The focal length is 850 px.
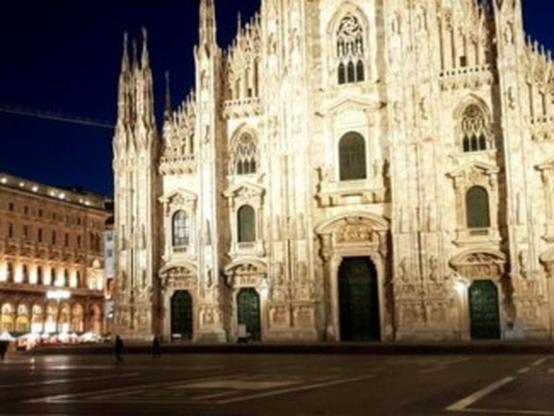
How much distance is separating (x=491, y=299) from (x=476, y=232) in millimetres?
3534

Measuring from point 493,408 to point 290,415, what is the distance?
3.28 metres

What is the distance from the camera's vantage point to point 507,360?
3252cm

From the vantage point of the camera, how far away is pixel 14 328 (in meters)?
75.5

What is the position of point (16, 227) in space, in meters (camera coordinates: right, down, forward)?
(-24.10, 1.81, 76.73)

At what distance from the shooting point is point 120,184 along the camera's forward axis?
2027 inches

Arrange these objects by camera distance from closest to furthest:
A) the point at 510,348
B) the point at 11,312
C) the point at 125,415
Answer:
the point at 125,415
the point at 510,348
the point at 11,312

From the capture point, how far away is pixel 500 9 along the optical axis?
152 ft

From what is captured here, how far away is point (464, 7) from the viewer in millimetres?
48548

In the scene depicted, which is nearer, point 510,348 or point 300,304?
point 510,348

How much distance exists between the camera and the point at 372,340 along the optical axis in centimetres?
4763

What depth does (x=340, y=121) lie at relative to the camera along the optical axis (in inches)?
1939

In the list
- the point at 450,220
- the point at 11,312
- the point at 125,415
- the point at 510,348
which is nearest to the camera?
the point at 125,415

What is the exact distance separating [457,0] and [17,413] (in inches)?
1645

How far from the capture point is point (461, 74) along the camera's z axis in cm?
4736

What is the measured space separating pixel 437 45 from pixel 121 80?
1879 centimetres

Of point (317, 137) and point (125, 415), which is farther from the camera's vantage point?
point (317, 137)

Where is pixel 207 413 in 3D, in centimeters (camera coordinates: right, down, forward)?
(-99, 293, 1206)

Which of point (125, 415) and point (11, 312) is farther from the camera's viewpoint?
point (11, 312)

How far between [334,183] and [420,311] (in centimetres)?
864

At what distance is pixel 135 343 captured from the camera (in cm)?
4867

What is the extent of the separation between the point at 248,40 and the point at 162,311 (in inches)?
676

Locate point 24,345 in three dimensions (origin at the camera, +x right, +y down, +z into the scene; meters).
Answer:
(-18.71, 10.22, 61.58)
